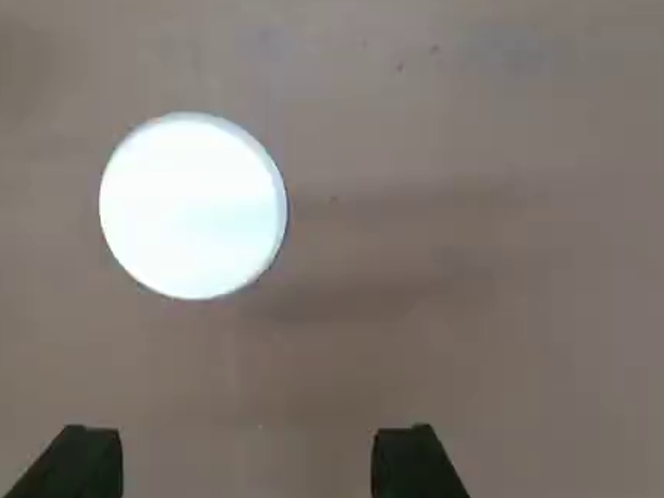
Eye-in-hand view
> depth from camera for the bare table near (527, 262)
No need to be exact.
59 centimetres.
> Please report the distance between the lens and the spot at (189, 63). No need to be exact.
53 centimetres.
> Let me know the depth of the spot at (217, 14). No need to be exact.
53 centimetres.
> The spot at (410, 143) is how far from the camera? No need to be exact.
56 centimetres.
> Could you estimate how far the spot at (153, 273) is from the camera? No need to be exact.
55 centimetres.
